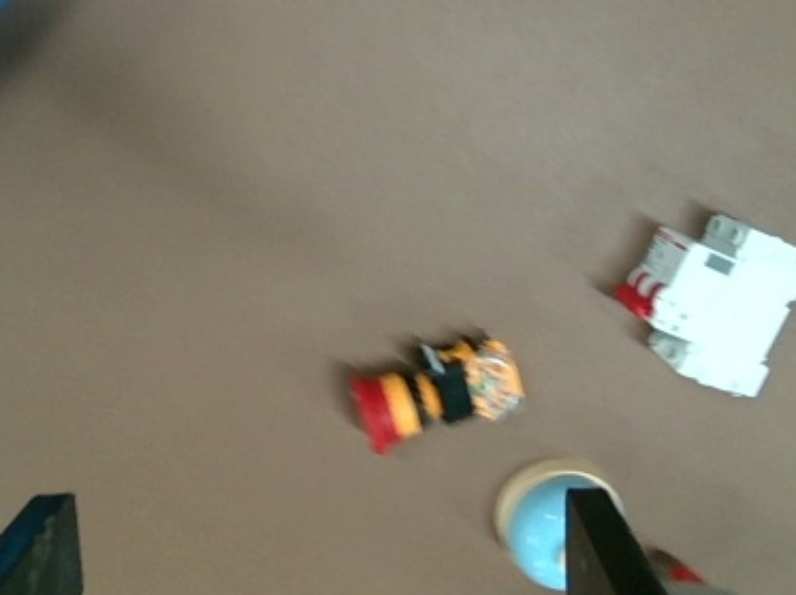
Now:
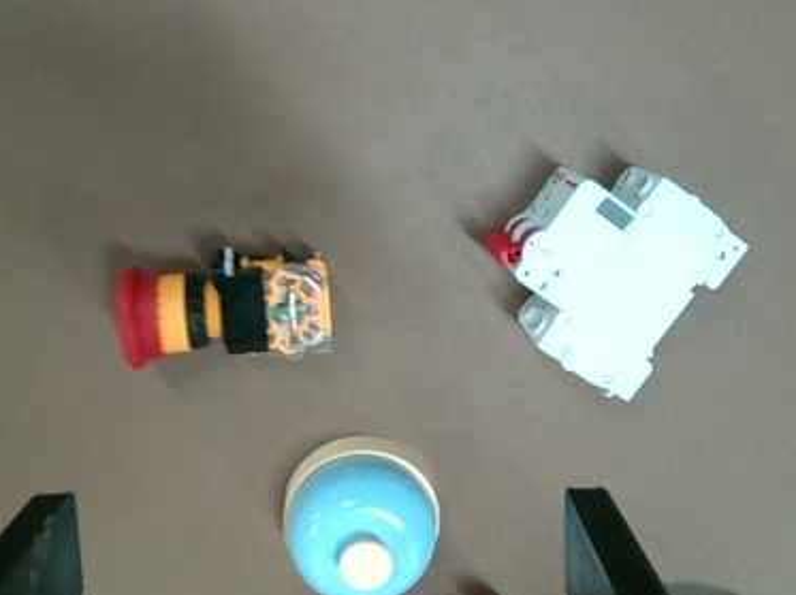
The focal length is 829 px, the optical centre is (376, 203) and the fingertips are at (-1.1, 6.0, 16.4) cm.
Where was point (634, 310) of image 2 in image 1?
[747, 330]
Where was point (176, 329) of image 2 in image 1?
[406, 418]
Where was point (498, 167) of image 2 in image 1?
[613, 236]
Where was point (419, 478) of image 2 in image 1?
[598, 483]
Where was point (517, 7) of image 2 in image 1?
[606, 114]
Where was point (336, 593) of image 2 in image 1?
[558, 584]
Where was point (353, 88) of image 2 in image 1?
[493, 203]
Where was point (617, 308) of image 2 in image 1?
[734, 333]
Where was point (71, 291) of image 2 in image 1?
[313, 404]
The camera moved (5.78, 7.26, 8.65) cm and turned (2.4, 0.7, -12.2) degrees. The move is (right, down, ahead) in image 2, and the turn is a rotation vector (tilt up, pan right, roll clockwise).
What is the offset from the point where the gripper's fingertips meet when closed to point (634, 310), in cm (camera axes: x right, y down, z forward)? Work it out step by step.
In image 1: (747, 330)
Lens distortion: small
Corrected for the turn = (747, 330) rotated by (-2.4, -0.7, 12.2) degrees = (699, 440)
Disparity in y = 440 - 310 = 130 px
Pixels from centre = 440 - 203 = 237 px
Depth = (focal length × move down - pixels from centre × move ahead) / disparity = (829 × 7.26 - 237 × 8.65) / 130 = (6018.54 - 2050.05) / 130 = 3968.49 / 130 = 30.5 cm
Right of the camera = (x - centre x) × depth / focal length = (634 - 376) × 30.5 / 829 = 9.5 cm
Down from the camera = (y - centre y) × depth / focal length = (310 - 203) × 30.5 / 829 = 3.9 cm
Offset = (right, down, depth) - fingertips = (9.5, 3.9, 30.5) - (-1.1, 6.0, 16.4) = (10.6, -2.1, 14.1) cm
Would closing now pinch that exact spot? no
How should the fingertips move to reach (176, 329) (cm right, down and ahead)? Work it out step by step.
In image 1: (406, 418)
Lens distortion: small
Corrected for the turn = (406, 418) rotated by (-2.4, -0.7, 12.2) degrees = (346, 456)
Disparity in x = 346 - 176 = 170 px
Pixels from centre = 346 - 376 = -30 px
Depth = (focal length × move right - pixels from centre × move ahead) / disparity = (829 × 5.78 - (-30) × 8.65) / 170 = (4791.62 - (-259.5)) / 170 = 5051.12 / 170 = 29.7 cm
Right of the camera = (x - centre x) × depth / focal length = (176 - 376) × 29.7 / 829 = -7.2 cm
Down from the camera = (y - centre y) × depth / focal length = (329 - 203) × 29.7 / 829 = 4.5 cm
Offset = (right, down, depth) - fingertips = (-7.2, 4.5, 29.7) - (-1.1, 6.0, 16.4) = (-6.1, -1.5, 13.3) cm
Would closing now pinch that exact spot? no
